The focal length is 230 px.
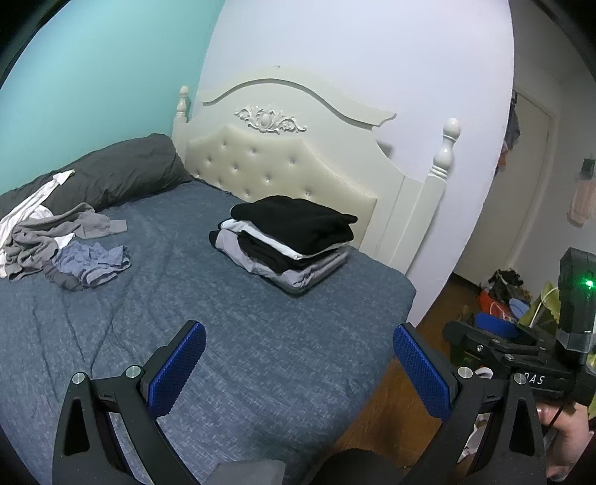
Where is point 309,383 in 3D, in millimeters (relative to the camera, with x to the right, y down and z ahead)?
(22, 250, 381)

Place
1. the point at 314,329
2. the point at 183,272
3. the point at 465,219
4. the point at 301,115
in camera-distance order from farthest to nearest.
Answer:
the point at 301,115, the point at 465,219, the point at 183,272, the point at 314,329

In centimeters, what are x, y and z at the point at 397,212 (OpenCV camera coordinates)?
(34.3, -13.2, 72.7)

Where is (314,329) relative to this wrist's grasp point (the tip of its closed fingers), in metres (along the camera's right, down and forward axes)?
(0.037, 0.145, 0.371)

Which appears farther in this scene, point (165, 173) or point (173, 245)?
point (165, 173)

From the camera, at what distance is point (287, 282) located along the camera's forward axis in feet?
1.80

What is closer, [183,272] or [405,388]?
[183,272]

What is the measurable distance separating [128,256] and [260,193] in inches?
23.95

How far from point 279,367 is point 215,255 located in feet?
1.38

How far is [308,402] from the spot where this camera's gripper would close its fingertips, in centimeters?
32.0

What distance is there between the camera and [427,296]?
2.744 ft

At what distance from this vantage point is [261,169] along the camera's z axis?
926 mm

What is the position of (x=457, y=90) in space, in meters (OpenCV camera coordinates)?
(0.565, -0.568, 0.501)

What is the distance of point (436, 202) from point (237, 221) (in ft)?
2.10

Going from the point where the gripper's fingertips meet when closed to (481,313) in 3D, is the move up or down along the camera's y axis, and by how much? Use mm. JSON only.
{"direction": "down", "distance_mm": 39}

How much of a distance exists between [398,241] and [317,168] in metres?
0.40

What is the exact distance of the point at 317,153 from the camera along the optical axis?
79.6 cm

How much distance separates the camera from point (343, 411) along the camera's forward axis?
34.2 cm

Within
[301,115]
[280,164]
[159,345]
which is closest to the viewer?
[159,345]

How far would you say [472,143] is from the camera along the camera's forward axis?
0.55m

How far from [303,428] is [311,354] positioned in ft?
0.54

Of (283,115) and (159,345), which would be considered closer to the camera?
(159,345)

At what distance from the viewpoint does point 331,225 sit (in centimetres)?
55.6

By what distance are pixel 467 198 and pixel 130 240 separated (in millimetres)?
1203

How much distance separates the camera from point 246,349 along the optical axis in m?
0.43

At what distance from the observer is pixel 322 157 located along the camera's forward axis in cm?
79.3

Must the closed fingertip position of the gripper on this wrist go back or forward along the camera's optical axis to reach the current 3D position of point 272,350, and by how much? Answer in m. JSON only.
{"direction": "forward", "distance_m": 0.308}
